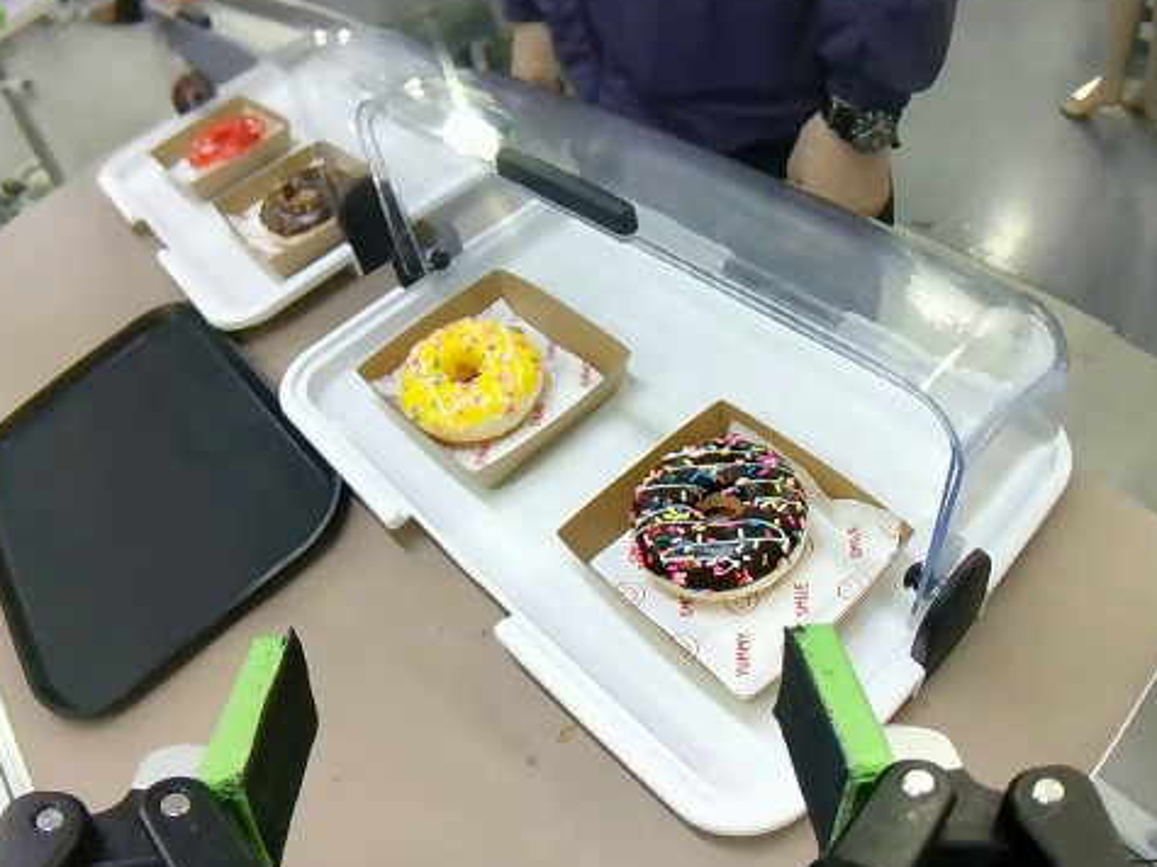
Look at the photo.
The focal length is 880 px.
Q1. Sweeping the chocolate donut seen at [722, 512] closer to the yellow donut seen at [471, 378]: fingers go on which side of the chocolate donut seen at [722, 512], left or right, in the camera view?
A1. Right

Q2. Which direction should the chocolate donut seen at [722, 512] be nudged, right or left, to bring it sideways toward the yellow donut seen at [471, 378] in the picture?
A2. Left

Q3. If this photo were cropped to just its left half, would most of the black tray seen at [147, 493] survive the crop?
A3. Yes

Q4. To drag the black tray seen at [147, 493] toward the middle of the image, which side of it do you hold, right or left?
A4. Right

